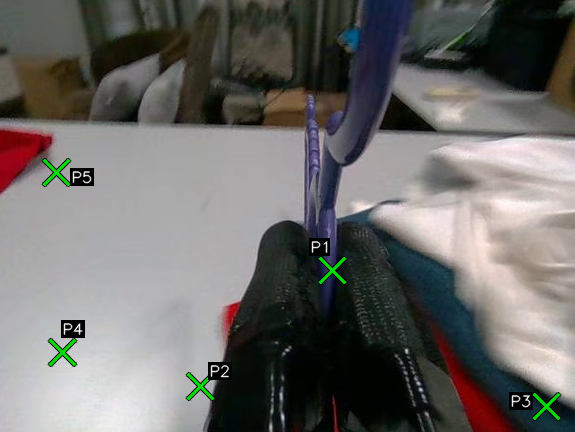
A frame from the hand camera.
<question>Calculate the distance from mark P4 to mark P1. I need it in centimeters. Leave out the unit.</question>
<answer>26.4</answer>
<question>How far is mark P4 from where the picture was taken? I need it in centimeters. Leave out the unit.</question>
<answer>26.5</answer>
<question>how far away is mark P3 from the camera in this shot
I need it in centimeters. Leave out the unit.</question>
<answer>15.2</answer>
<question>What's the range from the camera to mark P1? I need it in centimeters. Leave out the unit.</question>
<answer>7.6</answer>
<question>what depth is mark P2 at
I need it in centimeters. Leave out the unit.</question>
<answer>24.6</answer>
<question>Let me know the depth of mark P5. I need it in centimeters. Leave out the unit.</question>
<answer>49.3</answer>
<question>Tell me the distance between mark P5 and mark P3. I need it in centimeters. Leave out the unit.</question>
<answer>54.5</answer>
